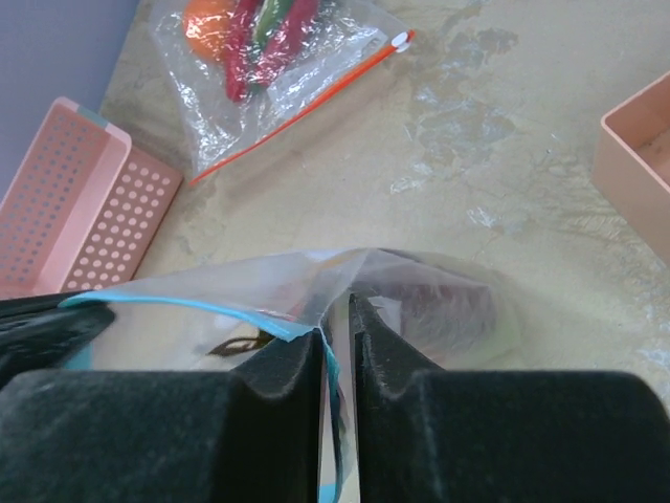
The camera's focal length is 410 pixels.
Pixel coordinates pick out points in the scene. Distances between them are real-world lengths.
The distance of point <438, 57> from point <584, 479> is about sixteen inches.
The photo places point <438, 57> at a depth of fifteen inches.
Point <95, 332> is at a depth of seven inches.
The extra depth of point <615, 271> over point <584, 479> is ten inches.
The direct distance between point <56, 225> and point <564, 313> works out to twenty-six inches.
Point <508, 178> sits thirteen inches from the camera.
